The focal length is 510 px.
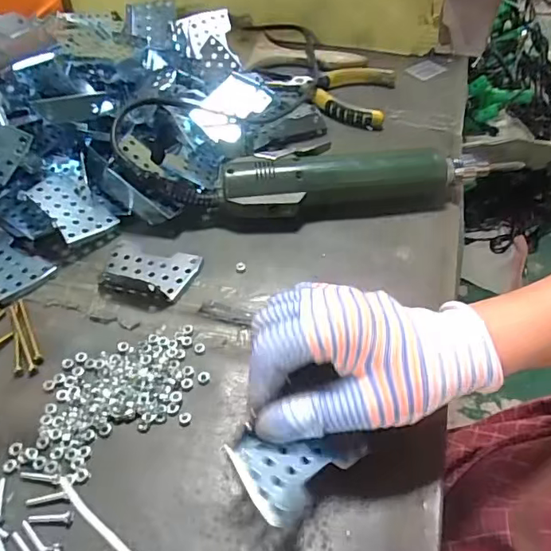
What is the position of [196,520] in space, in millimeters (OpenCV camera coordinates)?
(-42, 129, 270)

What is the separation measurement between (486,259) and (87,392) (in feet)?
4.121

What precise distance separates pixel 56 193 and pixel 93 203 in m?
0.029

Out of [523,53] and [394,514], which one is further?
[523,53]

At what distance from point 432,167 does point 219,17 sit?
28.6cm

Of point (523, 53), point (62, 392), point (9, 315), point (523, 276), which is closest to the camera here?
point (62, 392)

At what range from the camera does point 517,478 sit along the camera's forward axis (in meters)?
0.328

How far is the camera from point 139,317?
1.172ft

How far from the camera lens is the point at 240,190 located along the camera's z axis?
40.3cm

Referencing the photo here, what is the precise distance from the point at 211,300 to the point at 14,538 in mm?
180

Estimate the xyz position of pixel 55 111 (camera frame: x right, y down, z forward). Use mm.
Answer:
(-176, -132, 411)

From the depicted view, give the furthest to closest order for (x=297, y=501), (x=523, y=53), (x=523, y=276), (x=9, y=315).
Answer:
(x=523, y=53)
(x=523, y=276)
(x=9, y=315)
(x=297, y=501)

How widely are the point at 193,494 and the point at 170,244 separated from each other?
0.644 feet

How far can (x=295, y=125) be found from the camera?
48.3 centimetres

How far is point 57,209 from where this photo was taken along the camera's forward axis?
15.72 inches

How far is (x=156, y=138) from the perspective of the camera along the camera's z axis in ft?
1.522

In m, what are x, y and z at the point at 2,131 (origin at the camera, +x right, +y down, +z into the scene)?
(-0.207, -0.109, 0.389)

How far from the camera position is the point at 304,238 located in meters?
0.410

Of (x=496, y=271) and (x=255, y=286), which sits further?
(x=496, y=271)

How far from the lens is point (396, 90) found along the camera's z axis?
545 mm

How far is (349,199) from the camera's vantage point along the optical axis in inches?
16.43

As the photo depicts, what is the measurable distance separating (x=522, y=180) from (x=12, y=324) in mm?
1361

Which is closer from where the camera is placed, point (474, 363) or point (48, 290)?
point (474, 363)
